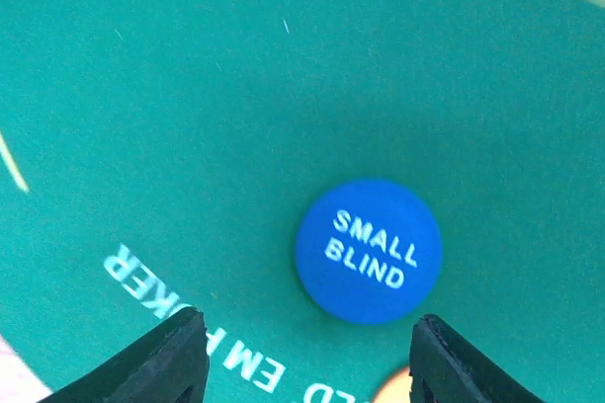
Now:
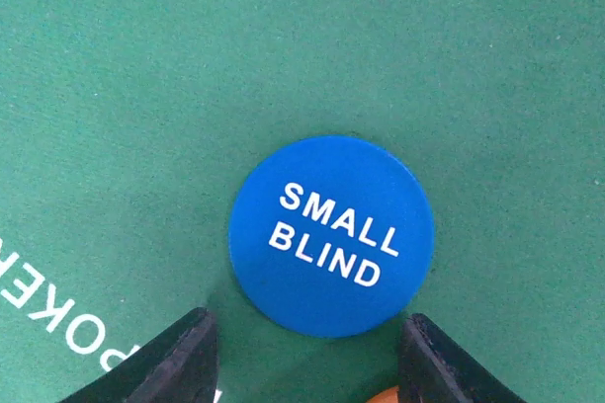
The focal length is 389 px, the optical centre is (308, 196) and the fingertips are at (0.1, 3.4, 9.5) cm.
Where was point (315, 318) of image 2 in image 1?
[357, 310]
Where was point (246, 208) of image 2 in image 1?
[309, 228]
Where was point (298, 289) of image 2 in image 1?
[345, 288]
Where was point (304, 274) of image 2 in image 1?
[350, 277]
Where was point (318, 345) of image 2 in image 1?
[357, 331]
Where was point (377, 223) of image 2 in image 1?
[402, 241]
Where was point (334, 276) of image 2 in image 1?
[371, 279]
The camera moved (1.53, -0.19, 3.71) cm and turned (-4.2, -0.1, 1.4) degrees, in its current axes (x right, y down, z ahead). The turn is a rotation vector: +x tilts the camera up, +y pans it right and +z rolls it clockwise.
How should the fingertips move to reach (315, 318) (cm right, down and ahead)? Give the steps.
Same point in image 1: (357, 310)
Lens distortion: small
With the camera's turn undone = (357, 310) rotated by (4.2, 0.1, -1.4) degrees = (359, 278)
Parallax in x = 359 − 315 = 44 px
Pixels from centre = 359 − 308 = 51 px
Depth = (focal length × move right − pixels from centre × move ahead) ÷ parallax = (389 × 1.53 − 51 × 3.71) ÷ 44 = (595.17 − 189.21) ÷ 44 = 405.96 ÷ 44 = 9.2 cm
Right of the camera = (x − centre x) × depth ÷ focal length = (315 − 308) × 9.2 ÷ 389 = 0.2 cm
Down from the camera = (y − centre y) × depth ÷ focal length = (318 − 196) × 9.2 ÷ 389 = 2.9 cm
From the fingertips = (right, down, depth) − fingertips = (0.2, 2.9, 9.2) − (0.1, 3.4, 9.5) = (0.1, -0.5, -0.3) cm
Between the fingers? yes
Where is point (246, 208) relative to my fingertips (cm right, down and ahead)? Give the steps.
Same point in image 1: (309, 228)
Lens distortion: small
With the camera's turn undone = (309, 228) rotated by (4.2, 0.1, -1.4) degrees = (310, 199)
Parallax in x = 310 − 246 = 64 px
Pixels from centre = 310 − 308 = 2 px
Depth = (focal length × move right − pixels from centre × move ahead) ÷ parallax = (389 × 1.53 − 2 × 3.71) ÷ 64 = (595.17 − 7.42) ÷ 64 = 587.75 ÷ 64 = 9.2 cm
Right of the camera = (x − centre x) × depth ÷ focal length = (246 − 308) × 9.2 ÷ 389 = -1.5 cm
Down from the camera = (y − centre y) × depth ÷ focal length = (208 − 196) × 9.2 ÷ 389 = 0.3 cm
From the fingertips = (right, down, depth) − fingertips = (-1.5, 0.3, 9.2) − (0.1, 3.4, 9.5) = (-1.6, -3.1, -0.3) cm
Between the fingers? no
